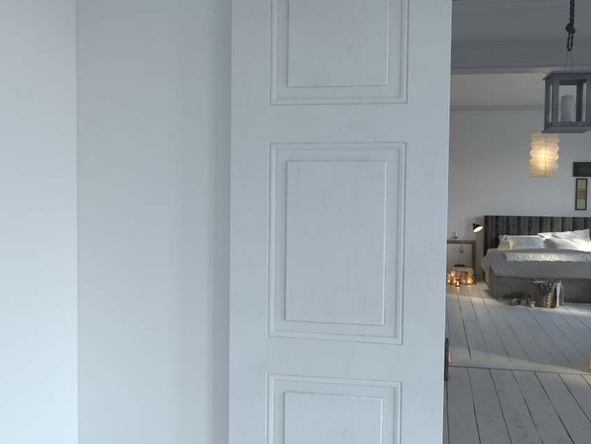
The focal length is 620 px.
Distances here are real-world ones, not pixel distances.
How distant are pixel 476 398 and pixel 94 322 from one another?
282cm

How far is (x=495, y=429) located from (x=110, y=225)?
2.55 meters

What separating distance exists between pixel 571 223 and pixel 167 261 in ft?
29.4

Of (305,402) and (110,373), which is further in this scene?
(110,373)

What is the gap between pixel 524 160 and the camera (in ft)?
32.7

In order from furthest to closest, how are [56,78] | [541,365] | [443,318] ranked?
[541,365], [56,78], [443,318]

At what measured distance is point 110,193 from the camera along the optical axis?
2.13 m

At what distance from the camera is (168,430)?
2.12 meters

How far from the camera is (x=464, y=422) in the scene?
366cm

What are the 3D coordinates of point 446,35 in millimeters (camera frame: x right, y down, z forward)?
(440, -541, 1798)

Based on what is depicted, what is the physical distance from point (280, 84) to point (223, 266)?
0.61 metres

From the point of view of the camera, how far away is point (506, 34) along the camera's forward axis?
468cm

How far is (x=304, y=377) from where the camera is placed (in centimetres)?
193

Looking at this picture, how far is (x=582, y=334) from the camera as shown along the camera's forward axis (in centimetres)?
603

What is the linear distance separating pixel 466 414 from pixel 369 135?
2.55 metres

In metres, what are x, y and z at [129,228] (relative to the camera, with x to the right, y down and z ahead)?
(-0.56, 0.02, 2.12)

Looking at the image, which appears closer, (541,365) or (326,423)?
(326,423)

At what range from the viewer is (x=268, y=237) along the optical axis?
1.94 m

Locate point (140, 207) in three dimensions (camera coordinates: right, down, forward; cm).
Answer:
(-52, -5, 211)

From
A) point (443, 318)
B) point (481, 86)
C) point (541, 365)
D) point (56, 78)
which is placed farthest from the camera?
point (481, 86)

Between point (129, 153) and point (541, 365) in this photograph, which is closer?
point (129, 153)

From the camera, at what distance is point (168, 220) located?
82.3 inches

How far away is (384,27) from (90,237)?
3.91ft
